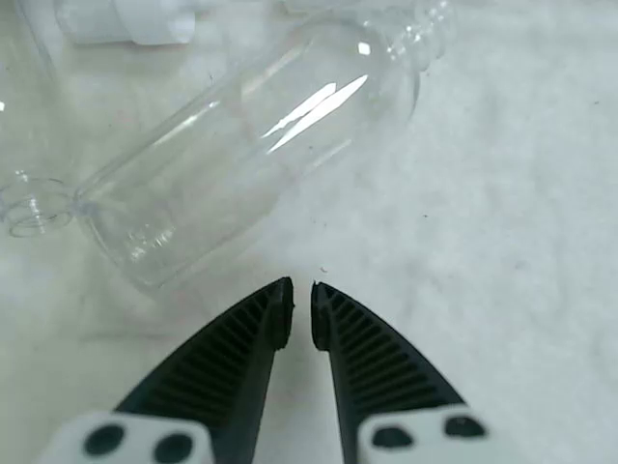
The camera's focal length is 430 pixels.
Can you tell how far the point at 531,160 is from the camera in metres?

0.19 m.

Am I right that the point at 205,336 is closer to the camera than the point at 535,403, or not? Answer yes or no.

Yes.

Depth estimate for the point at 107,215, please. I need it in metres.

0.19 m.

